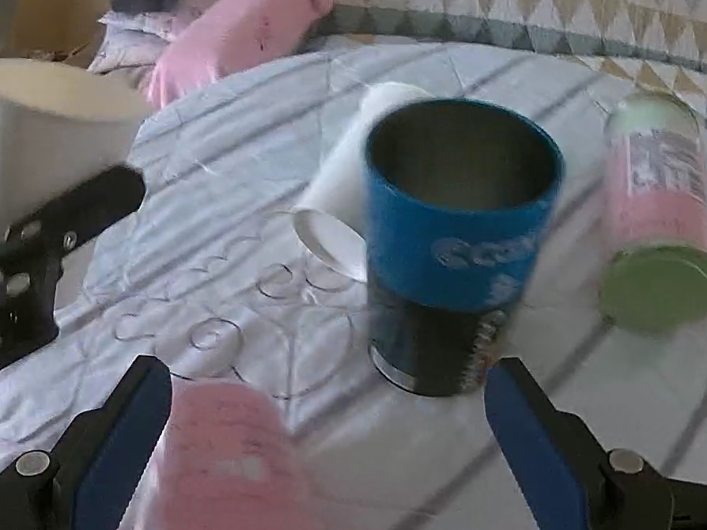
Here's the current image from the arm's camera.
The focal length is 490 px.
1. For someone behind the camera facing the same way, is the green lid on their right-hand side?
yes
2. Is the green lid less or more of a hazard to an arm working on the right side of the view than to one on the left?
more
